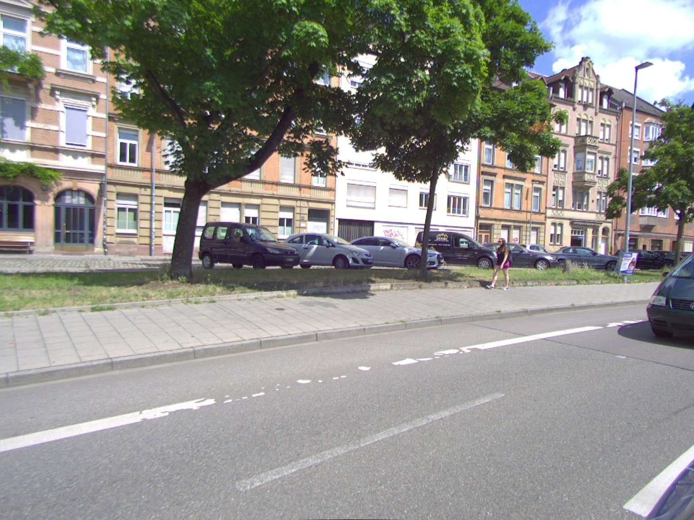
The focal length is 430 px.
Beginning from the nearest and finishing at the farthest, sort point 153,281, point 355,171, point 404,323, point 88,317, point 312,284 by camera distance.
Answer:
point 88,317 < point 404,323 < point 153,281 < point 312,284 < point 355,171

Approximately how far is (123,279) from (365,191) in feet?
74.7

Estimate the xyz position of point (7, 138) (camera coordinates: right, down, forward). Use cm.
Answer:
(-1662, -574, 2129)

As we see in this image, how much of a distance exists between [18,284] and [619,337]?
11828mm

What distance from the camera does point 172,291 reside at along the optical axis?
363 inches

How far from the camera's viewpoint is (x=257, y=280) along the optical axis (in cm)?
1104

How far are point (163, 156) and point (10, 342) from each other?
493 centimetres

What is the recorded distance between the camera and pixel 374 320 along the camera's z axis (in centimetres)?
821

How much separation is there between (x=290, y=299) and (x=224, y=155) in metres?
3.50

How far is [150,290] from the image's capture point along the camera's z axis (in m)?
9.07

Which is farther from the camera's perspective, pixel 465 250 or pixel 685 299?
pixel 465 250

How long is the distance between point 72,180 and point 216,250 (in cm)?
1208

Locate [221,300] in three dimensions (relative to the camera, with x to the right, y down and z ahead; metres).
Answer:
(-2.62, 0.83, 9.10)

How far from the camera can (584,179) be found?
42.2m

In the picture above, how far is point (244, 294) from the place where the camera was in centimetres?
956

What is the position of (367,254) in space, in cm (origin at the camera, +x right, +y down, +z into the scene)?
(79, -21, 1660)

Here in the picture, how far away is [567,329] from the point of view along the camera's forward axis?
8.46m

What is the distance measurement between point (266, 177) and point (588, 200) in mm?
34207

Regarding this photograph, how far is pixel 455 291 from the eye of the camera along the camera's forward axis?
12358mm

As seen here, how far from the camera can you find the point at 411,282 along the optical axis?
12.6m

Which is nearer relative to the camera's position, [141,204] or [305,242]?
[305,242]

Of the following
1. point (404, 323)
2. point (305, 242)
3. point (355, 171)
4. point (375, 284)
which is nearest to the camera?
point (404, 323)

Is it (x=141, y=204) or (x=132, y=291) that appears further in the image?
(x=141, y=204)
